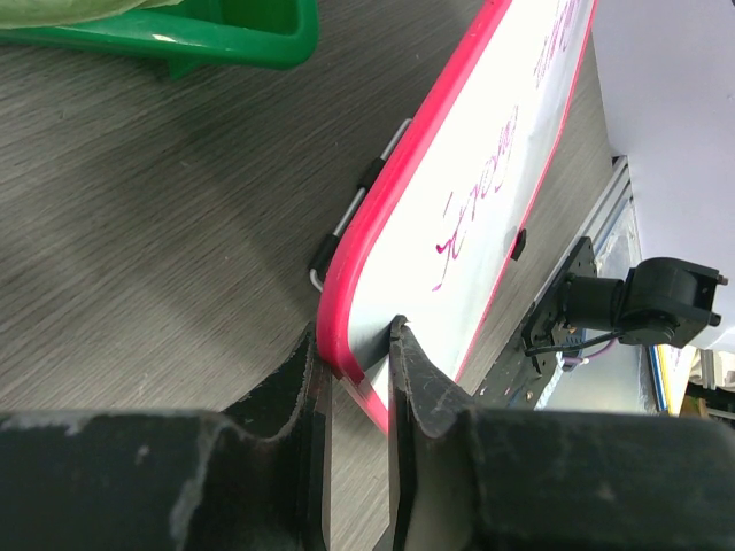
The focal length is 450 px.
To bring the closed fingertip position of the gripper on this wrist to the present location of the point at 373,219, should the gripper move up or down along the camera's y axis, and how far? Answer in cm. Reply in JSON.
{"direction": "up", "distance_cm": 3.2}

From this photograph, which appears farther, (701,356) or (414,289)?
(701,356)

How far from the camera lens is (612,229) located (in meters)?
0.668

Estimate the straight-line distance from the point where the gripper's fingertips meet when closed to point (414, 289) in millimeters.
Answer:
24

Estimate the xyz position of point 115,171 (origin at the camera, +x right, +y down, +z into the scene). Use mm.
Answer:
(-114, -48, 202)

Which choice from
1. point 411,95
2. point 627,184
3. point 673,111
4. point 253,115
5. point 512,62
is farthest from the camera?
point 627,184

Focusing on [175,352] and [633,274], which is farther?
[633,274]

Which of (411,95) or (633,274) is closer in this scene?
(411,95)

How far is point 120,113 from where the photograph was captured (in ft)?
0.661

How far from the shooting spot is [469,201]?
0.601 feet

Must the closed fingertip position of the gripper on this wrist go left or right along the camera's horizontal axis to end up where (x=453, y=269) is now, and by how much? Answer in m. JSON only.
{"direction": "right", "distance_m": 0.041}

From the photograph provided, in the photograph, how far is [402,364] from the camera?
104 millimetres

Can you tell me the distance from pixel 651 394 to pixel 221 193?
94.6 cm

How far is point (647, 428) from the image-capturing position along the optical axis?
3.4 cm

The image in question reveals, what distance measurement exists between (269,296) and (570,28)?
0.237 meters

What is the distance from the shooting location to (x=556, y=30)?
0.750 ft

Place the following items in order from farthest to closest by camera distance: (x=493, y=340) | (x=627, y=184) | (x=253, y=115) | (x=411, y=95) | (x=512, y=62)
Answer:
(x=627, y=184), (x=493, y=340), (x=411, y=95), (x=253, y=115), (x=512, y=62)

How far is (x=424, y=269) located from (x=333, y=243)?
0.138m

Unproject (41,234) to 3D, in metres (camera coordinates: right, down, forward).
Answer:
(-0.135, -0.018, 0.184)

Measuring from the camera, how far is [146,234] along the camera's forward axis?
21.3cm

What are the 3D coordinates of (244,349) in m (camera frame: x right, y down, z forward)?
(-0.070, 0.040, 0.253)

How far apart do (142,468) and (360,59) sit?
1.026 feet

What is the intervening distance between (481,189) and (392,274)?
0.299 ft

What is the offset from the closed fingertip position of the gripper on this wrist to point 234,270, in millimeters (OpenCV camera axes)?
(-70, -22, 97)

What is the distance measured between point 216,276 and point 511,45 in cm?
17.4

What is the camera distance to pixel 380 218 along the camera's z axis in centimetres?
10.8

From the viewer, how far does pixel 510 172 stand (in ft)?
0.815
